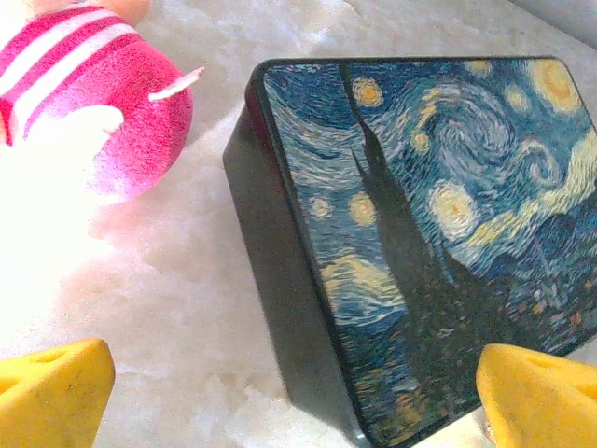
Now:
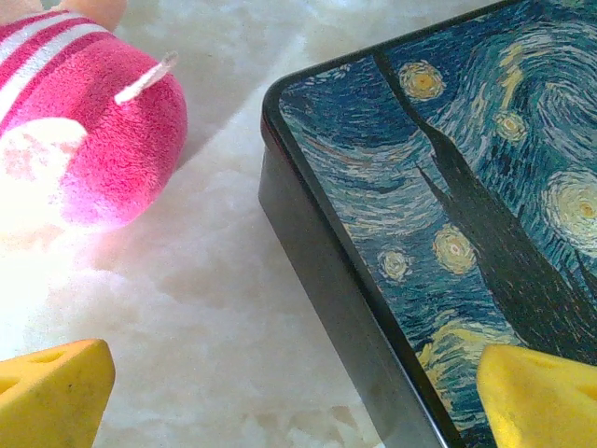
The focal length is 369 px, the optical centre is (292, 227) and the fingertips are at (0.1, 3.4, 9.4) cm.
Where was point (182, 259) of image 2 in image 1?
[166, 237]
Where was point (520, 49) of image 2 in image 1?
[438, 93]
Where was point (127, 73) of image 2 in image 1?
[158, 75]
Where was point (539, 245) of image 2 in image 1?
[419, 222]
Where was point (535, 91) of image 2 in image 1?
[441, 123]
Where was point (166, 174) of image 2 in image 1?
[172, 162]
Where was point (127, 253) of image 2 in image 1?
[117, 226]
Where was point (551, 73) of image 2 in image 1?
[454, 115]
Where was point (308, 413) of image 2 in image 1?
[261, 374]
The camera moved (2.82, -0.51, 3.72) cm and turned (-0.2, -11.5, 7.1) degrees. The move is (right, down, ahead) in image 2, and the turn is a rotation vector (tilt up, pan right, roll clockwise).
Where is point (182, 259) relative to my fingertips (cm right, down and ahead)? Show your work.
In image 1: (166, 237)
Lens distortion: small
Without the rotation = (166, 237) rotated by (0.2, 11.5, -7.1) degrees = (246, 246)
Disparity in x = 246 - 182 = 64 px
Pixels from centre = 246 - 292 = -46 px
Depth = (focal length * move right - pixels from centre * move ahead) / disparity = (369 * 2.82 - (-46) * 3.72) / 64 = (1040.58 - (-171.12)) / 64 = 1211.7 / 64 = 18.9 cm
Right of the camera = (x - centre x) * depth / focal length = (182 - 292) * 18.9 / 369 = -5.6 cm
Down from the camera = (y - centre y) * depth / focal length = (259 - 227) * 18.9 / 369 = 1.6 cm
Offset = (right, down, depth) - fingertips = (-5.6, 1.6, 18.9) - (0.1, 3.4, 9.4) = (-5.7, -1.8, 9.5) cm
Between the fingers? no
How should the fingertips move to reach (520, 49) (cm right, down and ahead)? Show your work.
In image 1: (438, 93)
Lens distortion: small
Without the rotation = (438, 93) rotated by (0.2, 11.5, -7.1) degrees = (512, 54)
Disparity in x = 512 - 520 = -8 px, too small to triangulate
Depth ~ 14.4 cm
Right of the camera = (x - centre x) * depth / focal length = (520 - 292) * 14.4 / 369 = 8.9 cm
Down from the camera = (y - centre y) * depth / focal length = (49 - 227) * 14.4 / 369 = -6.9 cm
Offset = (right, down, depth) - fingertips = (8.9, -6.9, 14.4) - (0.1, 3.4, 9.4) = (8.8, -10.3, 5.0) cm
Between the fingers? no
